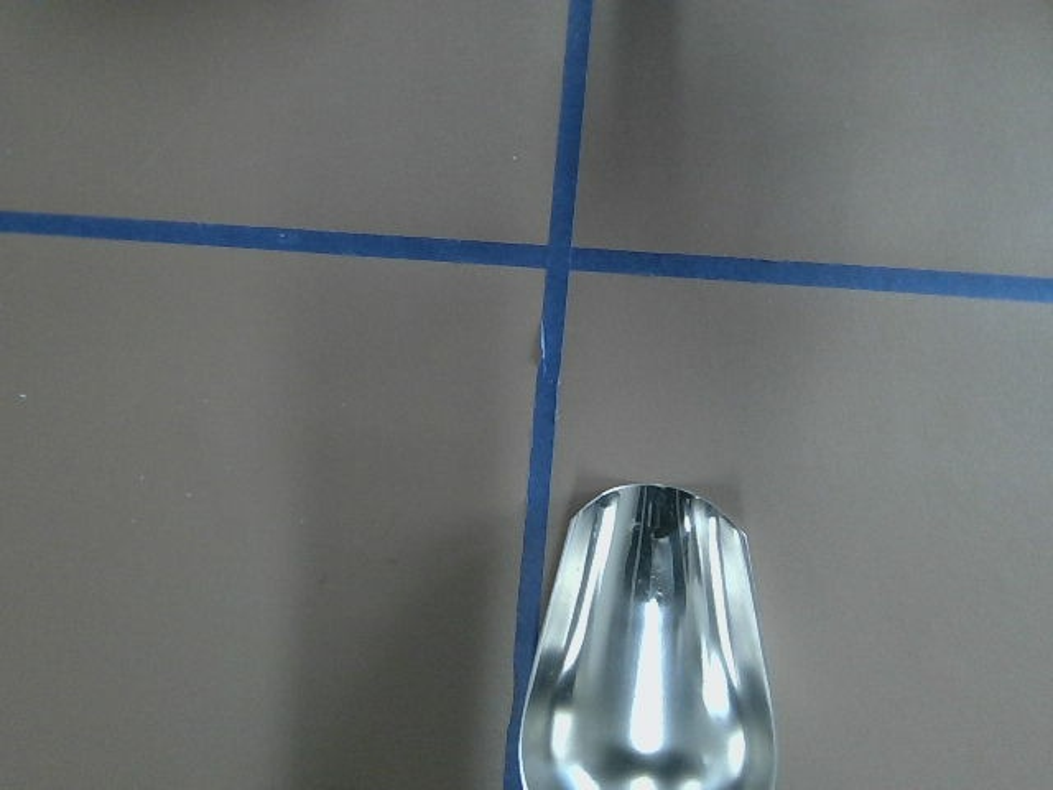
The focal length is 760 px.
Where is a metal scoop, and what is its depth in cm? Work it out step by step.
Pixel: (652, 659)
Endpoints: (540, 637), (760, 637)
Apparent size = 760 - 540 = 220 px
Actual size ≈ 9.0 cm
Depth = focal length · actual size / apparent size = 760 · 9.0 / 220 = 31.1 cm
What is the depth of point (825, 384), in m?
0.321
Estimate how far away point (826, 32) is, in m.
0.317
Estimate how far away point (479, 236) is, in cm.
33.2
